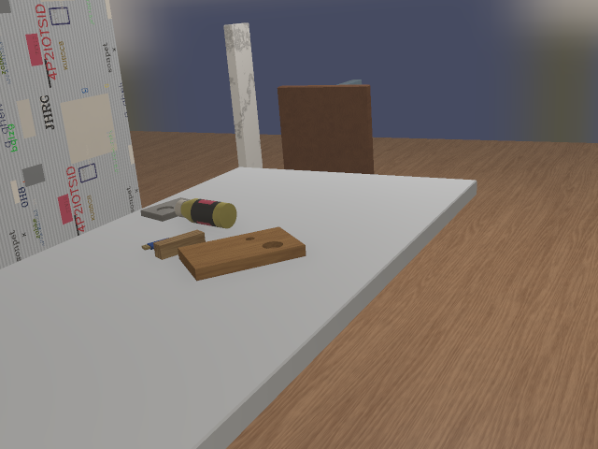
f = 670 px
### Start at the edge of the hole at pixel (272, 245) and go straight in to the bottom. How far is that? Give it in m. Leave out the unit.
0.009

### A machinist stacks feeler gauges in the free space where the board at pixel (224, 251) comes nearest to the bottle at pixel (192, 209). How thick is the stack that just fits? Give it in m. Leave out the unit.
0.082

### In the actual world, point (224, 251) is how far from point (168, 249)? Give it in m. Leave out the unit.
0.096

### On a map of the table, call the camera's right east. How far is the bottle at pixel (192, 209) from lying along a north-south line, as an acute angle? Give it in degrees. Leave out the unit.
52

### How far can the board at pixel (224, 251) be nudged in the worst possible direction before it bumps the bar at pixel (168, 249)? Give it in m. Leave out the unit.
0.016

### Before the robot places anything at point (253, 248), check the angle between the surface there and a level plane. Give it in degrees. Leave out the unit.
0

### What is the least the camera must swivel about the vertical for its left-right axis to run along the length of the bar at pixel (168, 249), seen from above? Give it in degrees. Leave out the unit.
39

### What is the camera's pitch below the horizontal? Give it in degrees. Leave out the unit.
18

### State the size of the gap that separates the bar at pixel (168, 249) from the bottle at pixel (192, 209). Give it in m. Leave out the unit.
0.055

